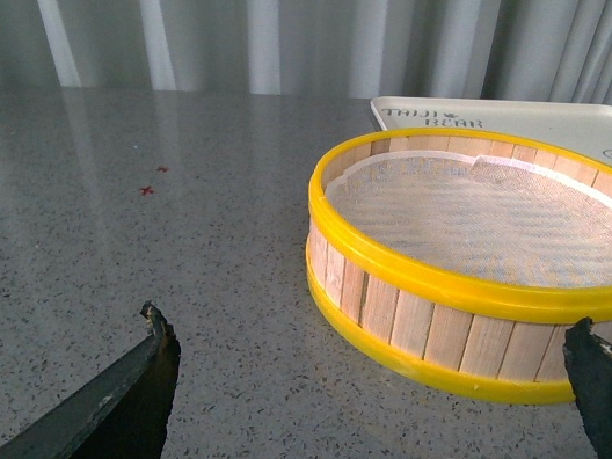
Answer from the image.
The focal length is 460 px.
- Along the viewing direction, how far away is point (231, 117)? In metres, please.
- That's 0.610 m.
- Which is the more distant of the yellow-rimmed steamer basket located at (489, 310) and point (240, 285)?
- Point (240, 285), it's more distant.
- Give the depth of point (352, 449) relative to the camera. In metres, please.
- Looks like 0.198 m.
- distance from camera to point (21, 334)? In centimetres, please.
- Approximately 25.7 cm.
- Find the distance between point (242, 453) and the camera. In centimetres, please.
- 19.6 cm or so.
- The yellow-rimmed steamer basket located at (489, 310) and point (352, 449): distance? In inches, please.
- About 3.3 in, straight-line.
